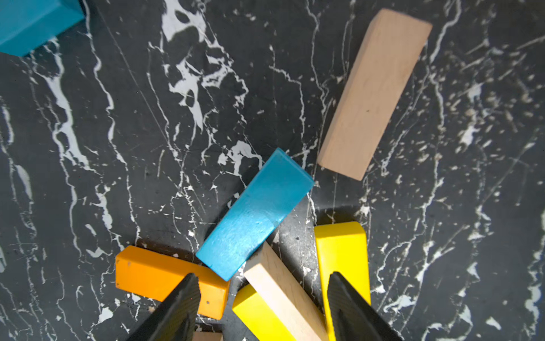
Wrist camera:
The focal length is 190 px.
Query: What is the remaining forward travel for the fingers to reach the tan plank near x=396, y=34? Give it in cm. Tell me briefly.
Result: It's 4.6 centimetres.
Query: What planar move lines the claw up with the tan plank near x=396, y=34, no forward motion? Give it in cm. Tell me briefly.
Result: Shift 6.2 centimetres to the right and 10.2 centimetres up.
